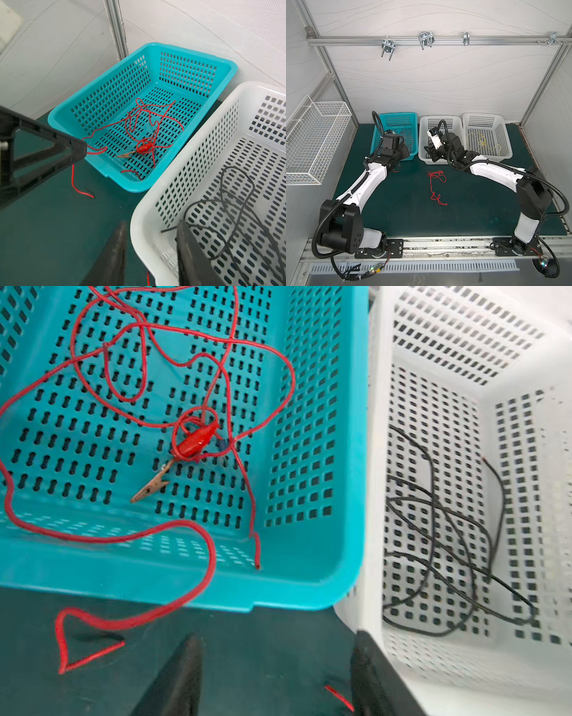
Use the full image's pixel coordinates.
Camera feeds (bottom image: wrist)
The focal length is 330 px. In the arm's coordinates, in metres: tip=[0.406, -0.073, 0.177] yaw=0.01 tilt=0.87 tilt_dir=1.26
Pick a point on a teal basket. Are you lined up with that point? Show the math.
Teal basket: at (319, 580)
Spot straight below the gripper: (189, 619)
Gap right in the image ≈ 0.051 m
Gap up in the image ≈ 0.021 m
Image right, in the arm's axes = (cos(yaw), sin(yaw)) = (cos(0.01), sin(0.01)) = (1.000, 0.010)
Image up, in the arm's axes = (-sin(yaw), cos(yaw)) = (-0.010, 1.000)
Move = gap right × image right + gap up × image up = 0.051 × (1.000, 0.010) + 0.021 × (-0.010, 1.000) = (0.051, 0.022) m
Target = tip + move = (0.406, -0.073) + (0.051, 0.022) = (0.457, -0.051) m
Distance to move = √(0.051² + 0.022²) = 0.056 m
Lined up (within 0.02 m)? 0.056 ≥ 0.02, so no
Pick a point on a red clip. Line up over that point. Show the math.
Red clip: at (196, 440)
Spot straight below the gripper: (189, 619)
Gap right in the image ≈ -0.007 m, after correcting for the viewing angle (in raw pixels, the point is right of the landing spot)
Gap up in the image ≈ 0.123 m
Image right, in the arm's axes = (cos(yaw), sin(yaw)) = (cos(0.01), sin(0.01)) = (1.000, 0.010)
Image up, in the arm's axes = (-sin(yaw), cos(yaw)) = (-0.010, 1.000)
Move = gap right × image right + gap up × image up = -0.007 × (1.000, 0.010) + 0.123 × (-0.010, 1.000) = (-0.008, 0.123) m
Target = tip + move = (0.406, -0.073) + (-0.008, 0.123) = (0.398, 0.050) m
Distance to move = √((-0.008)² + 0.123²) = 0.123 m
Already lined up (within 0.02 m)? 0.123 ≥ 0.02, so no
